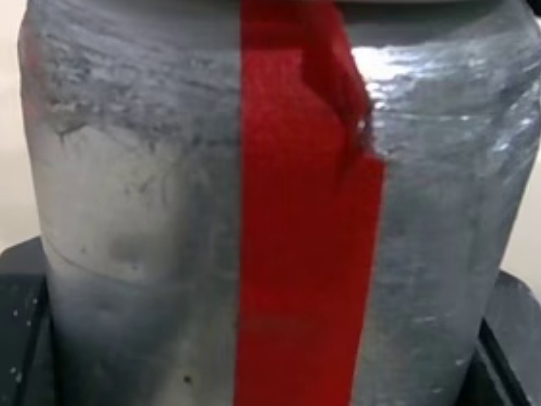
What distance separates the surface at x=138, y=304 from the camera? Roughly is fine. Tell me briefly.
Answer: From the lens, the surface at x=138, y=304 is about 0.06 m away.
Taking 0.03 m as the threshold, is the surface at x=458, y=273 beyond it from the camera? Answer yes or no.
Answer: Yes
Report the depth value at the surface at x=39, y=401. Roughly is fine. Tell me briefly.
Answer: The surface at x=39, y=401 sits 0.07 m from the camera.
